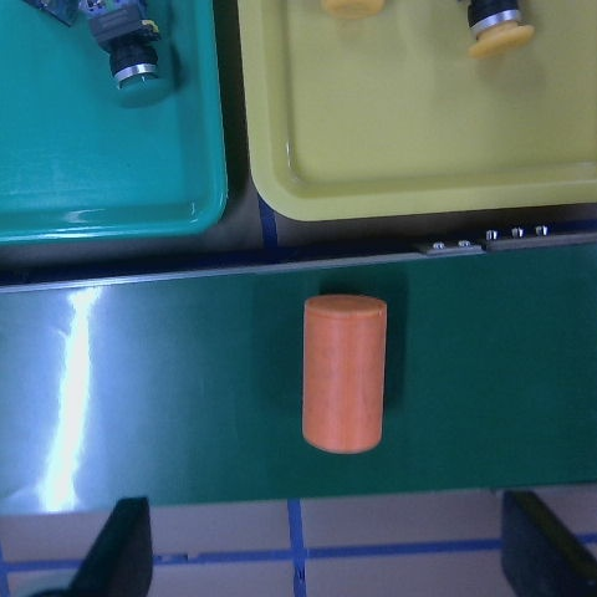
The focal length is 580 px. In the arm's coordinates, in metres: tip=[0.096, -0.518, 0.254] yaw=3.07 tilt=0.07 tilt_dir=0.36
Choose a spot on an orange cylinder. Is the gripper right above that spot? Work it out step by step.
Orange cylinder: pixel (345, 323)
Spot straight below the gripper: (322, 367)
Offset right in the picture ≈ 0.012 m
Offset up in the picture ≈ 0.025 m
Picture right, in the arm's axes = (cos(yaw), sin(yaw)) = (cos(3.07), sin(3.07)) = (-0.997, 0.072)
Picture up, in the arm's axes = (-sin(yaw), cos(yaw)) = (-0.072, -0.997)
Move = offset right × picture right + offset up × picture up = 0.012 × (-0.997, 0.072) + 0.025 × (-0.072, -0.997) = (-0.014, -0.024) m
Goal = tip + move = (0.096, -0.518) + (-0.014, -0.024) = (0.082, -0.542) m
Length of the move = √((-0.014)² + (-0.024)²) = 0.028 m
Lined up (within 0.02 m)? 0.028 ≥ 0.02, so no
